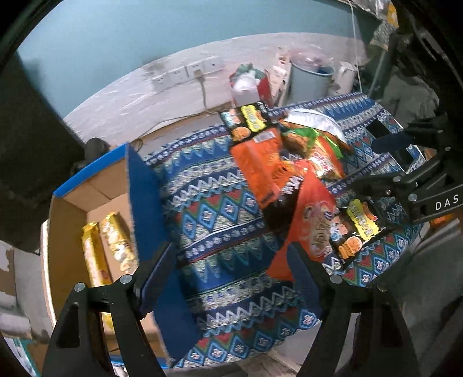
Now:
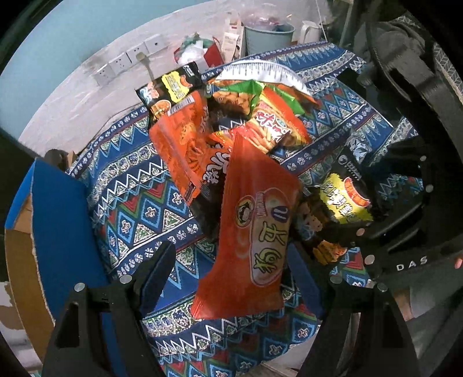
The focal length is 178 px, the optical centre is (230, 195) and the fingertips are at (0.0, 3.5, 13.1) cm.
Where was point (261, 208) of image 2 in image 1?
[318, 211]
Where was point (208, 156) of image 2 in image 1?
[286, 177]
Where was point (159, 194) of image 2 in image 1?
[236, 197]
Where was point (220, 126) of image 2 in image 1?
[282, 156]
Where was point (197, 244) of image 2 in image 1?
[263, 236]
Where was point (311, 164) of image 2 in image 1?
[341, 193]
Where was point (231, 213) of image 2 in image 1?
[300, 212]
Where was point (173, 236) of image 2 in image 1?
[246, 228]
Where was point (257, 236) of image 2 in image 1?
[314, 226]
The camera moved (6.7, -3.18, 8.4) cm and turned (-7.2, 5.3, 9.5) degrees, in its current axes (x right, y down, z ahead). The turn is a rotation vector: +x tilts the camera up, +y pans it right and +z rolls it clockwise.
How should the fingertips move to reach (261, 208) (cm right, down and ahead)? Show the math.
In image 1: (318, 211)
Lens distortion: too large to triangulate
Depth ≈ 12.3 cm
Right of the camera = (x - centre x) × depth / focal length = (261 - 230) × 12.3 / 178 = 2.1 cm
Down from the camera = (y - centre y) × depth / focal length = (208 - 195) × 12.3 / 178 = 0.9 cm
Offset = (right, down, depth) - fingertips = (2.1, 0.9, 12.3) - (0.0, 3.5, 13.1) = (2.1, -2.6, -0.8) cm
Between the fingers? no
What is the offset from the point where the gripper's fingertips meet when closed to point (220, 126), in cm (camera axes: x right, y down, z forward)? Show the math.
In image 1: (282, 156)
Lens distortion: too large to triangulate
Depth ≈ 23.7 cm
Right of the camera ≈ -1.3 cm
Down from the camera ≈ -9.6 cm
Offset = (right, down, depth) - fingertips = (-1.3, -9.6, 23.7) - (0.0, 3.5, 13.1) = (-1.3, -13.1, 10.6) cm
Between the fingers? no
